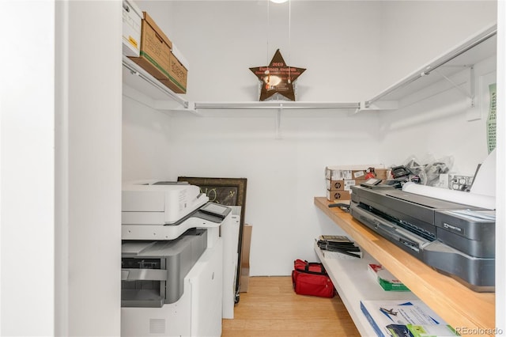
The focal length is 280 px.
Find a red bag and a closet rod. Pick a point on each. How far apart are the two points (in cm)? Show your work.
Red bag: at (311, 279), depth: about 194.4 cm
Closet rod: at (275, 105), depth: about 196.5 cm
Offset in the image plane: about 125.7 cm
Depth offset = 196.5 - 194.4 = 2.1 cm
Straight-line distance = sqrt(offset in the image plane^2 + depth offset^2) = sqrt(125.7^2 + 2.1^2) = 125.7 cm
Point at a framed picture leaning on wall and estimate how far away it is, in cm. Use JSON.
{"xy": [224, 198], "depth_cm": 214.1}
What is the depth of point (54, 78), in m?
0.71
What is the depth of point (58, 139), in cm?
71.0
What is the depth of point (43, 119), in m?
0.70
